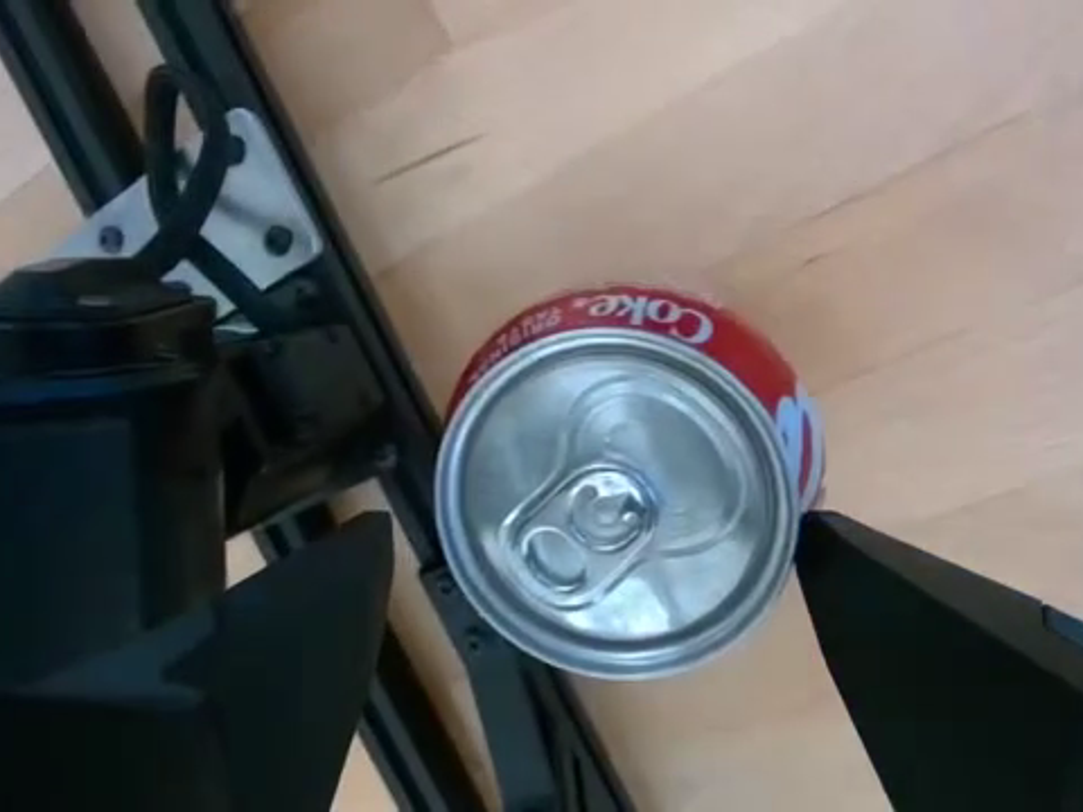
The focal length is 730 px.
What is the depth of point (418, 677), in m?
0.28
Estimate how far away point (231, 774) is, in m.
0.06
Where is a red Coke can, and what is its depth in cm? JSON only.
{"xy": [621, 488], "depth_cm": 10.9}
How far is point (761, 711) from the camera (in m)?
0.25
